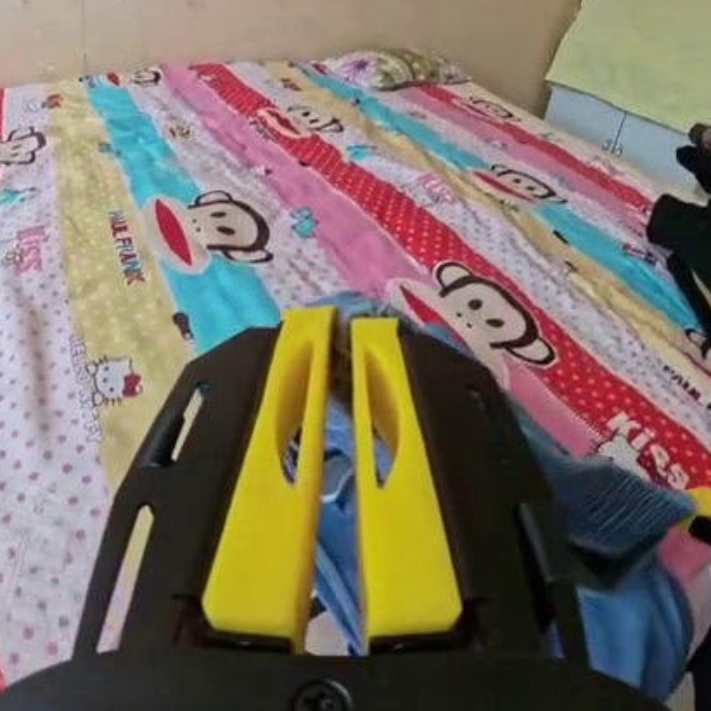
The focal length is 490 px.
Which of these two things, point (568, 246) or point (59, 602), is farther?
point (568, 246)

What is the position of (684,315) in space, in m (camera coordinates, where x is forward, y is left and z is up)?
(0.835, -0.648, 0.071)

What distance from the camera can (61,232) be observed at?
0.68 meters

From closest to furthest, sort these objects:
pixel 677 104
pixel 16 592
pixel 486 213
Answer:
pixel 16 592 < pixel 486 213 < pixel 677 104

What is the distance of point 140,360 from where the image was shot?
537 mm

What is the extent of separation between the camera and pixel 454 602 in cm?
6.6

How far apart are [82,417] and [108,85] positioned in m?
1.34

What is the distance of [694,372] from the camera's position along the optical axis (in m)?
0.69

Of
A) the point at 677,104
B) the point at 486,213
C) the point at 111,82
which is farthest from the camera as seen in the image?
the point at 677,104

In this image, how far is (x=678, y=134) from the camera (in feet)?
6.57

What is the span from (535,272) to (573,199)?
448 mm

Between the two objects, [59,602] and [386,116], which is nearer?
[59,602]

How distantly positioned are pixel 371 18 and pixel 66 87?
4.139 feet

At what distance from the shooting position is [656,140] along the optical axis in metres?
2.12

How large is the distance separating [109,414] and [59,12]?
1.52 m

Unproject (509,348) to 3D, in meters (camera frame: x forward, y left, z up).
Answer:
(0.681, -0.221, 0.009)

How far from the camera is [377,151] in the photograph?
1.14m

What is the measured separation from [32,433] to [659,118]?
9.260 ft

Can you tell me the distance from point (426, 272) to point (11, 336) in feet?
2.03

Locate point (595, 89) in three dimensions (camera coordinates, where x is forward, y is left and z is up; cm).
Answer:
(228.3, -135.6, 146.3)

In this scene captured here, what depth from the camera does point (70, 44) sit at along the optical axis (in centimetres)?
124.7

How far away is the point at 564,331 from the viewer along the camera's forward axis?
72.9 cm

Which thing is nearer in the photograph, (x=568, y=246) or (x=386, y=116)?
(x=568, y=246)
